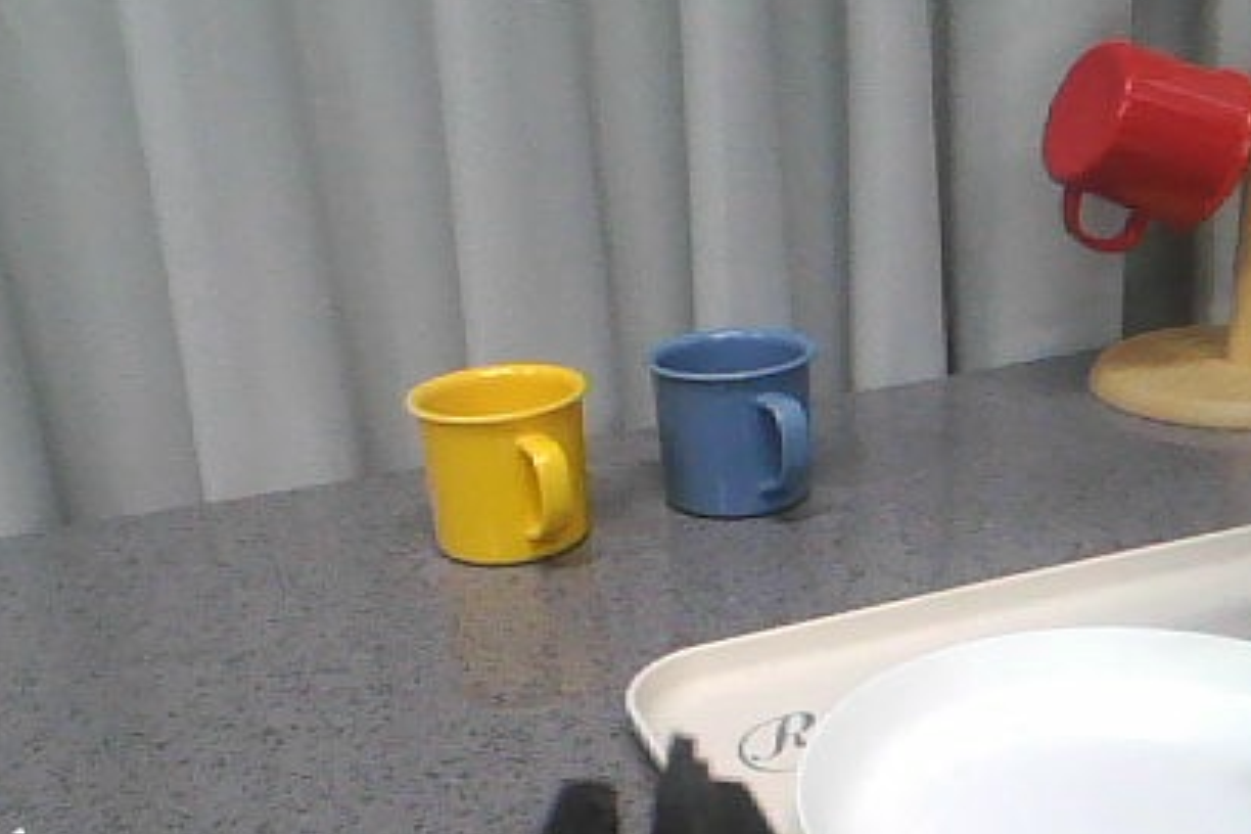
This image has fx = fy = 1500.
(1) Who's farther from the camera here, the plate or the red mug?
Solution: The red mug
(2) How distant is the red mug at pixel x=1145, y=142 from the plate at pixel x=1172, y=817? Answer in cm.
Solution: 37.0 cm
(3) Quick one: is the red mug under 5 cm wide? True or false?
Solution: False
